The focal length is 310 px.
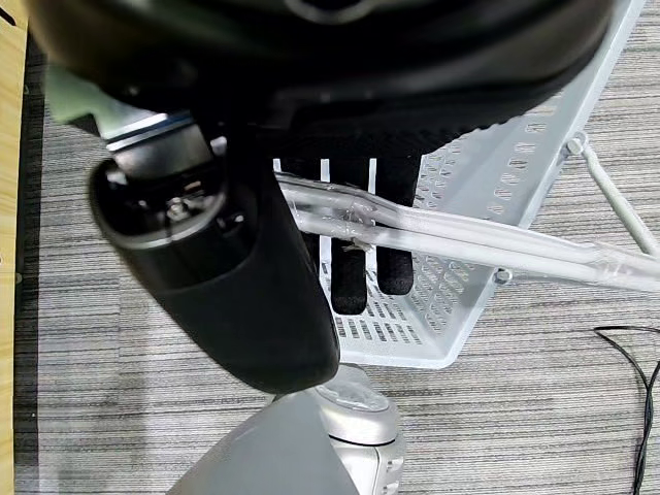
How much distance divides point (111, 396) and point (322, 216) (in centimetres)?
70.4

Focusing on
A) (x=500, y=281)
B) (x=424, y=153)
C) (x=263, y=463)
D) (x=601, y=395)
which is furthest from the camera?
(x=601, y=395)

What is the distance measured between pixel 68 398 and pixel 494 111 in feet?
2.667

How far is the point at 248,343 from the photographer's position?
0.065 meters

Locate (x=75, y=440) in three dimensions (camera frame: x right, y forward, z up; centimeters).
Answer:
(-48.2, 58.6, -35.0)

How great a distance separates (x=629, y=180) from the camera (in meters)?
0.581

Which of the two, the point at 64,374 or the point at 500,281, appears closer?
the point at 500,281

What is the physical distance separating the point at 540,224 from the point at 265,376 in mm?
671

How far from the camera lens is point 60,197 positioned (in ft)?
2.085

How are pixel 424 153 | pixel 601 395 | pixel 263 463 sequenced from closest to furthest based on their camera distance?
pixel 424 153, pixel 263 463, pixel 601 395

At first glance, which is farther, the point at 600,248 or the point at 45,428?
the point at 45,428

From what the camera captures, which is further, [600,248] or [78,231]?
[78,231]

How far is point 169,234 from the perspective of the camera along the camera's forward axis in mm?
47

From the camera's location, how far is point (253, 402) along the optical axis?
0.581 meters

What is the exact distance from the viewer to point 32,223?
0.617 m

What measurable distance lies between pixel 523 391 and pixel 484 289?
43.5 cm

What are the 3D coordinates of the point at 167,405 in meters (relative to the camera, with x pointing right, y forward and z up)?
(-0.304, 0.587, -0.280)

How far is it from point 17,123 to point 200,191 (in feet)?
2.599

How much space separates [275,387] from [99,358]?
696mm

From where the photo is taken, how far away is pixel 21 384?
0.600 meters

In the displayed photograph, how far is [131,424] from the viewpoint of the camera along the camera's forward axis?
1.922ft

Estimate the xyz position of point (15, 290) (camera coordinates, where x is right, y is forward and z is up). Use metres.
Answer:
(-0.619, 0.609, -0.065)

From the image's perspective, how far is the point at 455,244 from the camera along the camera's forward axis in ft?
0.319
